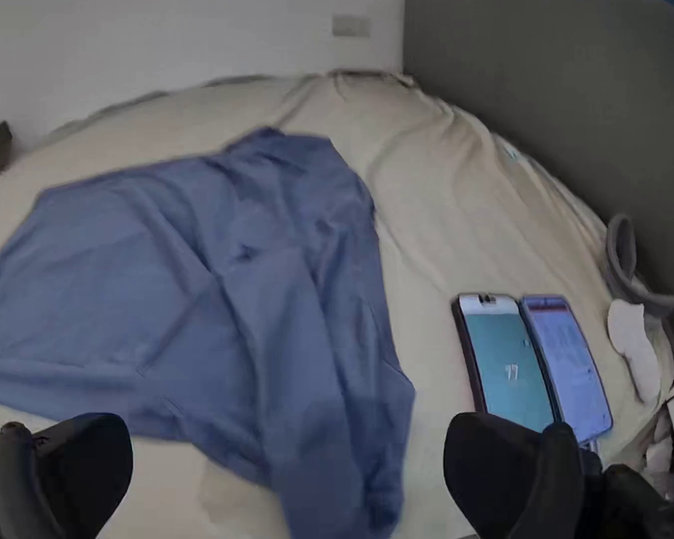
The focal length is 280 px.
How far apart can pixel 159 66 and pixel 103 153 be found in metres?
0.810

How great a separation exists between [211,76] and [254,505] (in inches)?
59.23

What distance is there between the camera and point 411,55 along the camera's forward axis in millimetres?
1013

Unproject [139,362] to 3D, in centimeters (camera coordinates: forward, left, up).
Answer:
(18.2, 15.8, -7.6)

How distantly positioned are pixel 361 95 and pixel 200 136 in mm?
547

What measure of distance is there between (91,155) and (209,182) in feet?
1.717

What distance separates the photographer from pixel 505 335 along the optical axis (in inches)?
8.97

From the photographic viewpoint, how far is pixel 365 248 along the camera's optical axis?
0.954 feet

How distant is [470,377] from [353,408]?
10.2cm

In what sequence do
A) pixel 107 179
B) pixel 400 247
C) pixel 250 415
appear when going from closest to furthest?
pixel 250 415 < pixel 400 247 < pixel 107 179

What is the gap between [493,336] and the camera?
22.7 cm

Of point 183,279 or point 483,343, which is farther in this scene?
point 183,279

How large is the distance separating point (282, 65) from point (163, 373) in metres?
1.386

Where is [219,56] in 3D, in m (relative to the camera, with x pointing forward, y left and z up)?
(0.990, 0.485, 0.995)

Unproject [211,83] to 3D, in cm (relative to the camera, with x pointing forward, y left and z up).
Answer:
(107.3, 55.1, 90.2)

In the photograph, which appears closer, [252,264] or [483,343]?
[483,343]

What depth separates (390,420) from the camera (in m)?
0.175

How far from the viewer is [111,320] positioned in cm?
20.9

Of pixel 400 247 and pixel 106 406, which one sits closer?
pixel 106 406

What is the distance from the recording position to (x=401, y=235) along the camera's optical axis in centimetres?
31.9

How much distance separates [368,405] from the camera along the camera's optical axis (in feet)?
0.579

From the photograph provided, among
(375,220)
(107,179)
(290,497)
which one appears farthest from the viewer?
(107,179)

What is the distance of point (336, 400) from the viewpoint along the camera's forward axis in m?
0.174
